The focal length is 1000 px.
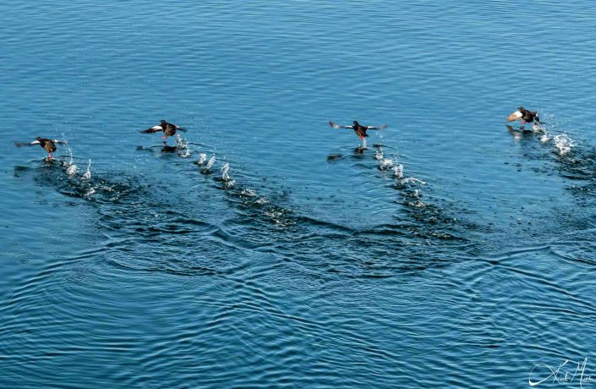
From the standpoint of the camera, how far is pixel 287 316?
1625 inches

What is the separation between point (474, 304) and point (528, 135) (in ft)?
81.4

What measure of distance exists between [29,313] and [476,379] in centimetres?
1842

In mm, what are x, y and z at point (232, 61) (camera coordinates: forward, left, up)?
(79688, 5239, 10579)

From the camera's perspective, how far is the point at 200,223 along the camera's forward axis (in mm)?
49469

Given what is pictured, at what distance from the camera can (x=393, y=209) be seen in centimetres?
5122

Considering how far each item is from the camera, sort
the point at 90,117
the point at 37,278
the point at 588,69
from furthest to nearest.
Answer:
the point at 588,69, the point at 90,117, the point at 37,278

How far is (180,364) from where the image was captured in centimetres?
3816

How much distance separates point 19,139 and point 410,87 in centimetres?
2898

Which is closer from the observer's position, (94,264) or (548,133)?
(94,264)

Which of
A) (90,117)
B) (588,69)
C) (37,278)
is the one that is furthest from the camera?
(588,69)

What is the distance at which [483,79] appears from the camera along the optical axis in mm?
77438

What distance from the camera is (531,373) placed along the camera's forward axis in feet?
124

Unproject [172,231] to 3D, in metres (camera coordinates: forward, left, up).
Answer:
(48.72, 6.08, -1.79)

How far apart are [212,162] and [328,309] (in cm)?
1786

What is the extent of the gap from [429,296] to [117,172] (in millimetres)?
21336

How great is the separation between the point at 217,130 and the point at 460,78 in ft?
73.7

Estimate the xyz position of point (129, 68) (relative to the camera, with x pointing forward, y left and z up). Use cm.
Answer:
(7794, 1307, 976)

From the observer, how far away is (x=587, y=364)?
3844cm

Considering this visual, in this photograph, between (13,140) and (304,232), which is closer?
(304,232)

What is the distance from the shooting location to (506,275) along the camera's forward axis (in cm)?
4478

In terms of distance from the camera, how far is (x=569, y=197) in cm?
5359

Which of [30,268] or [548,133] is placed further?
[548,133]
